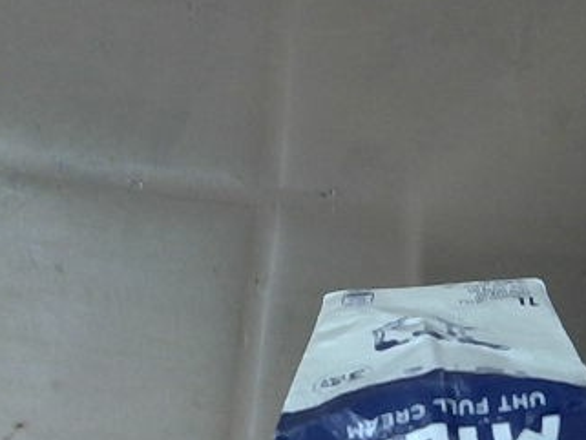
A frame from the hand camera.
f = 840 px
Depth comparison of the surface at 168,294 and the surface at 448,318: the farther is the surface at 168,294.
The surface at 223,79 has a depth from the camera of 13 inches.
The straight-line distance between the surface at 223,79 and the surface at 568,134 is 5 inches.
The surface at 413,161 sits 13 inches from the camera.
